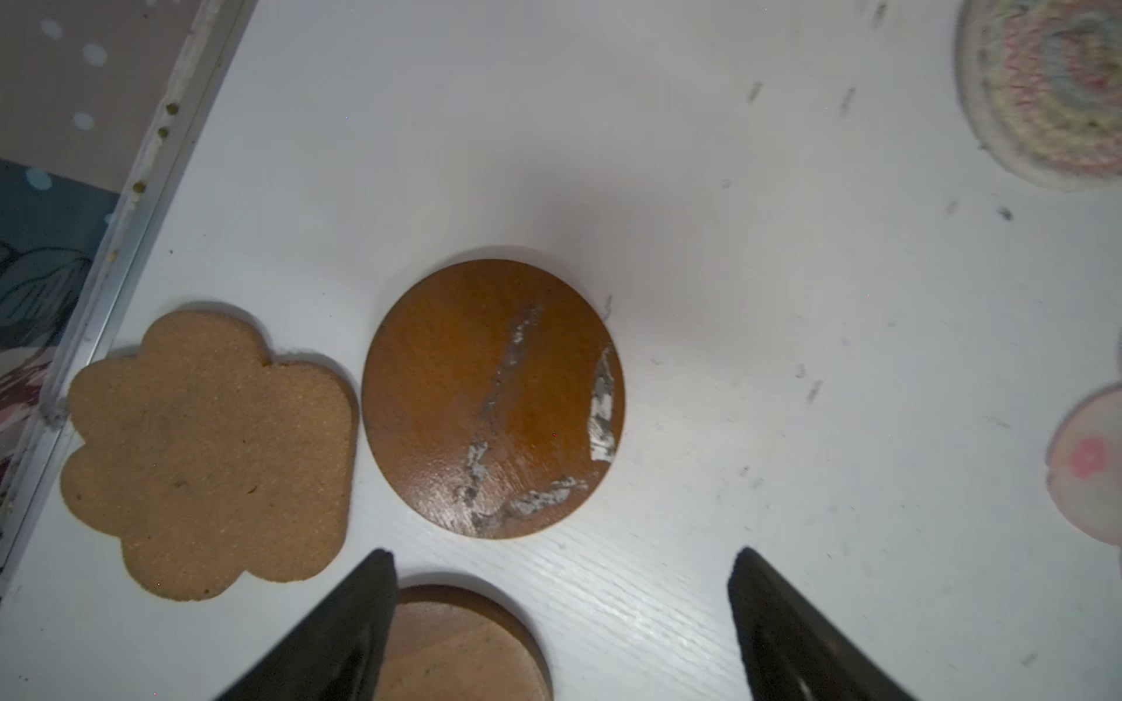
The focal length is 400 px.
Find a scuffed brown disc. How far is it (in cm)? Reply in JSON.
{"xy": [461, 651], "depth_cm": 16.9}
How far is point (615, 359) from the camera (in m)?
0.162
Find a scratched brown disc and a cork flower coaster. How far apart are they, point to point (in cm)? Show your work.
Scratched brown disc: pixel (492, 378), depth ~ 16.3 cm
Cork flower coaster: pixel (212, 465), depth ~ 16.8 cm
Gap in the image plane ~ 12.6 cm
Depth gap = 16.8 - 16.3 = 0.5 cm
Total distance = sqrt(gap in the image plane**2 + depth gap**2) = sqrt(12.6**2 + 0.5**2) = 12.6 cm
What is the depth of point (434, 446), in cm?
16.4
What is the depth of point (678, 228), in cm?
17.0
